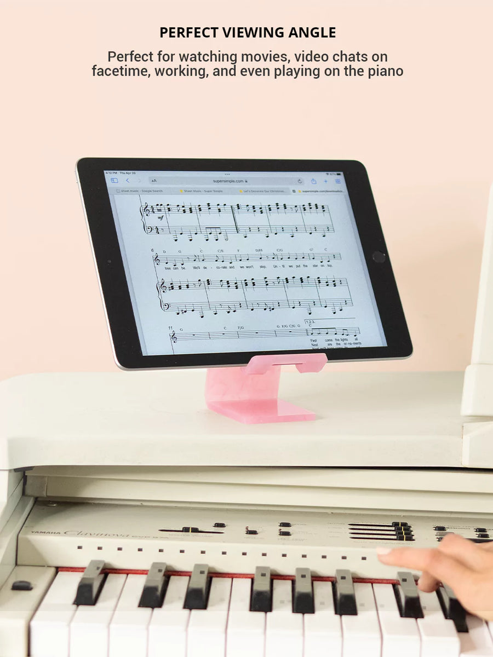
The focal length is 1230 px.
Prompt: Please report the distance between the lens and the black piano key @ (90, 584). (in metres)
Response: 0.878 m

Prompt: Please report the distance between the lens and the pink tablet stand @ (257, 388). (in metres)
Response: 1.026 m

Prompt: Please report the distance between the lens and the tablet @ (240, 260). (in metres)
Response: 1.003 m

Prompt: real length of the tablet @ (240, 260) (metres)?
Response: 0.251 m

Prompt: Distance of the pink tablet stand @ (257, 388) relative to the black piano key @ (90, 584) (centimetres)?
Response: 23.2 cm

